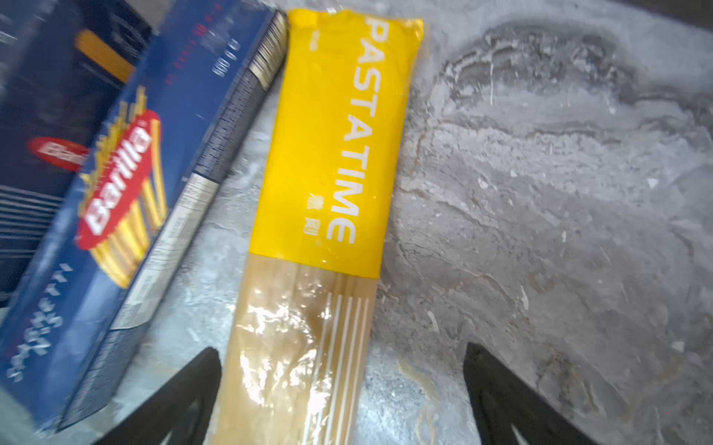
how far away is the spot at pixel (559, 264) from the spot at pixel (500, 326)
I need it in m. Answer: 0.051 m
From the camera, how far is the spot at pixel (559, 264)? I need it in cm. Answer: 15.0 cm
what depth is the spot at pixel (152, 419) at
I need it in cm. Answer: 6.5 cm
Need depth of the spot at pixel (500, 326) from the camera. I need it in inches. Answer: 5.9 in
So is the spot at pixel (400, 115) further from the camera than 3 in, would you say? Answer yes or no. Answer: Yes
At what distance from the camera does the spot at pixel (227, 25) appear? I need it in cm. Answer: 15.1 cm
